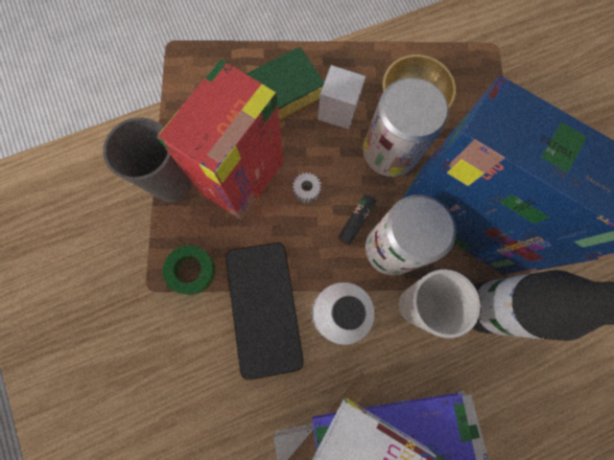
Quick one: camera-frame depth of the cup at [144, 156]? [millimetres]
Around 440 millimeters.
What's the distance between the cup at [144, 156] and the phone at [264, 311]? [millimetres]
Around 228 millimeters.
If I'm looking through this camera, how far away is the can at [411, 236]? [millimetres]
Around 352 millimeters.
